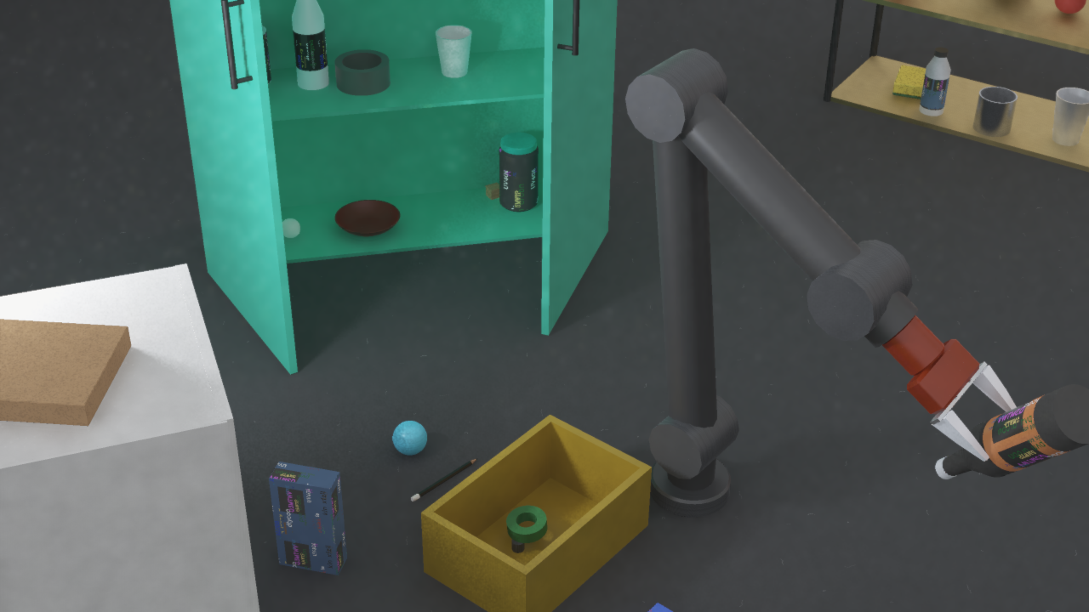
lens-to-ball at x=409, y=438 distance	8.1 feet
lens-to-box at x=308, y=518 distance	7.2 feet
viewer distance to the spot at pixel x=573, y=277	9.4 feet
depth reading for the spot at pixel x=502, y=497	7.7 feet
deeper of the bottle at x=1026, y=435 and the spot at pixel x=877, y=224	the spot at pixel x=877, y=224
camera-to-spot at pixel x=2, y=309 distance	5.8 feet
